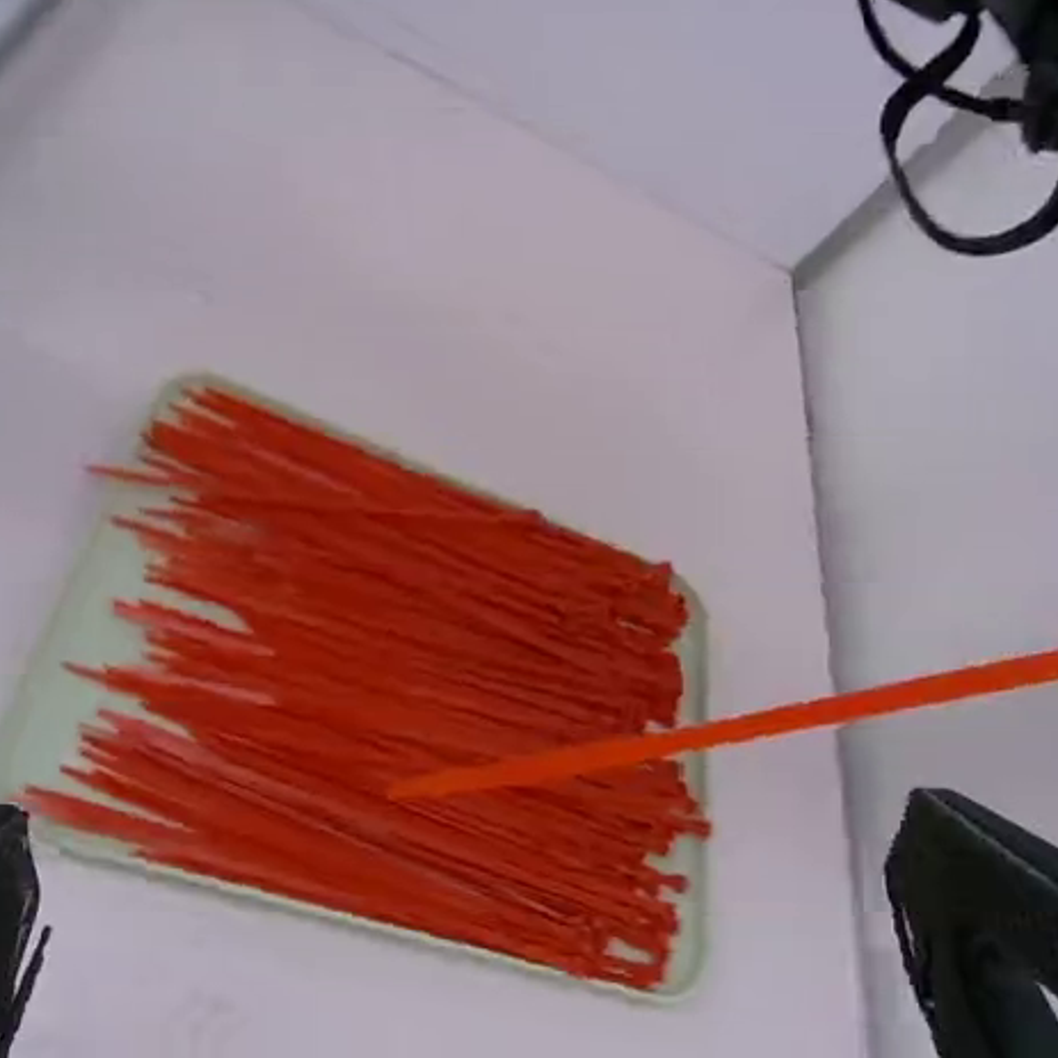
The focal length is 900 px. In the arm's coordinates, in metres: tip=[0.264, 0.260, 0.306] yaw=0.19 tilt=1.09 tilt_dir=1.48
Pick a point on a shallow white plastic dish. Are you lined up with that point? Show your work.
Shallow white plastic dish: pixel (37, 739)
Going straight down, the gripper lands at: (74, 1020)
Gap right in the image ≈ -0.038 m
Gap up in the image ≈ 0.107 m
Image right, in the arm's axes = (cos(yaw), sin(yaw)) = (cos(0.19), sin(0.19)) = (0.982, 0.189)
Image up, in the arm's axes = (-sin(yaw), cos(yaw)) = (-0.189, 0.982)
Move = gap right * image right + gap up * image up = -0.038 * (0.982, 0.189) + 0.107 * (-0.189, 0.982) = (-0.058, 0.098) m
New position = tip + move = (0.264, 0.260) + (-0.058, 0.098) = (0.206, 0.358) m
Length of the move = sqrt((-0.058)^2 + 0.098^2) = 0.114 m
Lined up (within 0.02 m)? 0.114 >= 0.02, so no
